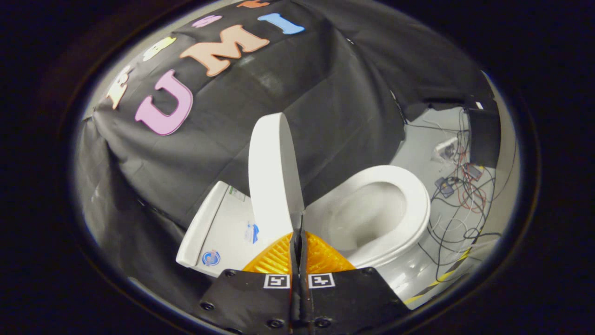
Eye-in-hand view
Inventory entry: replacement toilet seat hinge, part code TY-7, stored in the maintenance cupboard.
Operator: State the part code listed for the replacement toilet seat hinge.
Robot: TY-7
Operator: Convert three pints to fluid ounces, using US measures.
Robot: Three US pints equal 48 US fluid ounces.
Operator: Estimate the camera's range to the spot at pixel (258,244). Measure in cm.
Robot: around 36.7 cm
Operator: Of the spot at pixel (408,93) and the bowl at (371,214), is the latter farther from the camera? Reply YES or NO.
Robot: NO
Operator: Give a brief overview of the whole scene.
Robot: A white toilet with its lid raised stands in front of a black fabric backdrop decorated with large colourful letters. A gripper with two fingers is at the bottom of the view, and a tangle of cables lies on the floor to the right.
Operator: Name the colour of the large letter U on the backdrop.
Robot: The letter U is pinkish purple.
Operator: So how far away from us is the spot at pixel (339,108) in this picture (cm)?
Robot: around 69.3 cm
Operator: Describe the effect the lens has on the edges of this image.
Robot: Fisheye distortion with dark, rounded edges.
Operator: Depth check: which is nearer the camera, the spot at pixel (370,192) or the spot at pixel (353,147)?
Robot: the spot at pixel (370,192)
